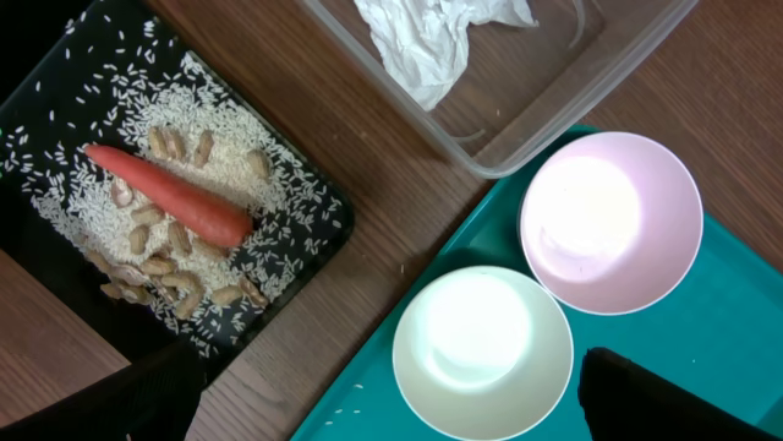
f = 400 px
Want the pink plate at x=613, y=216 closer to the image centre? Push it from which side, right or left? Answer: right
If a hook dragged the pink plate at x=613, y=216 horizontally until it lined up with the picture's centre, would it move right or left? Answer: left
